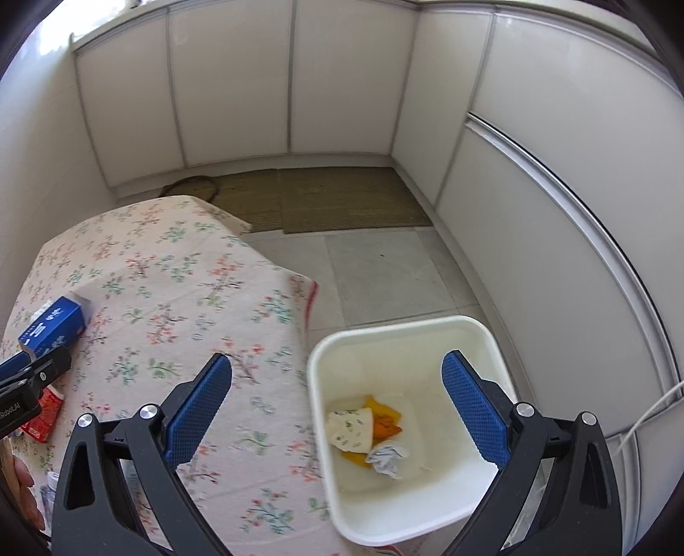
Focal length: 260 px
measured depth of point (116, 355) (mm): 219
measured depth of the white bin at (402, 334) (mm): 284
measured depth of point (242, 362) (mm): 241
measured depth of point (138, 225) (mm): 342
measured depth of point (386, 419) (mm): 431
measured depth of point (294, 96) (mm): 704
